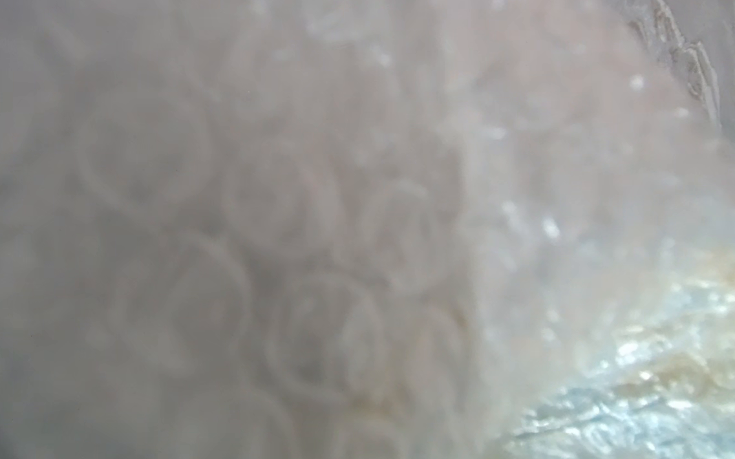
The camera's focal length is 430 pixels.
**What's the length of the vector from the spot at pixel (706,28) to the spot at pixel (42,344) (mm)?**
Around 284 millimetres.

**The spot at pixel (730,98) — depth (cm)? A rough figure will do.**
It's roughly 25 centimetres from the lens.

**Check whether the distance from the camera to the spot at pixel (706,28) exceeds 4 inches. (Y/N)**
Y

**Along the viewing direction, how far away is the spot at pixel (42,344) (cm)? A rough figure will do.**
The spot at pixel (42,344) sits about 8 centimetres away.

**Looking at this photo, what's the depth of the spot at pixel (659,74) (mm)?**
Roughly 189 millimetres.

